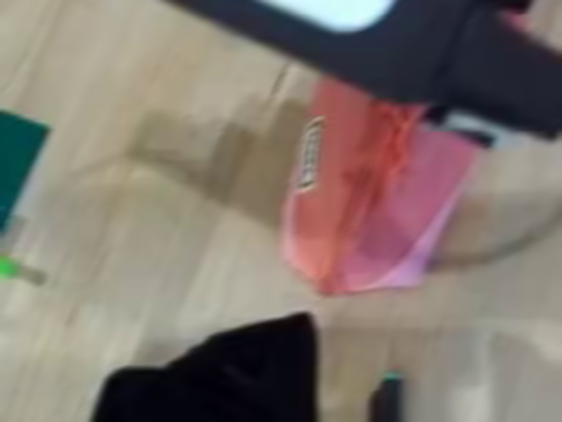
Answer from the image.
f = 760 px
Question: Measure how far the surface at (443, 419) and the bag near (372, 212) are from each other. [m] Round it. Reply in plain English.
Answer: The distance from the surface at (443, 419) to the bag near (372, 212) is 0.13 m.

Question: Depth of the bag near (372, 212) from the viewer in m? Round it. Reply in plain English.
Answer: Looking through the camera, the bag near (372, 212) is about 0.34 m away.

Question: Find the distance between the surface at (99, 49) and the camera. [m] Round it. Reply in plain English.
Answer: The distance between the lens and the surface at (99, 49) is 0.46 m.

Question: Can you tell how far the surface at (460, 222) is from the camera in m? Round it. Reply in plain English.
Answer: The camera sees the surface at (460, 222) at a depth of 0.42 m.

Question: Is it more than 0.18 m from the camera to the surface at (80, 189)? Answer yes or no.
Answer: Yes.

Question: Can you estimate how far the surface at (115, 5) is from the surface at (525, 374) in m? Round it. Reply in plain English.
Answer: In the real scene, the surface at (525, 374) and the surface at (115, 5) are separated by 0.32 m, point to point.

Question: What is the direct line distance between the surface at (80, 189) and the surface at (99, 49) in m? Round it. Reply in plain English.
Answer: The actual distance between the surface at (80, 189) and the surface at (99, 49) is close to 0.08 m.

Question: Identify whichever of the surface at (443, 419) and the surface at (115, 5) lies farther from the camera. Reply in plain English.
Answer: Given the surface at (443, 419) and the surface at (115, 5), the farther one from the lens is the surface at (115, 5).

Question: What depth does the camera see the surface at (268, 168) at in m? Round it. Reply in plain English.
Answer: The image puts the surface at (268, 168) at a depth of 0.43 m.

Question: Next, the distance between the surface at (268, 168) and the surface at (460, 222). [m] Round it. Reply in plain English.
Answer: Measured point to point, the surface at (268, 168) and the surface at (460, 222) are 0.11 m apart.

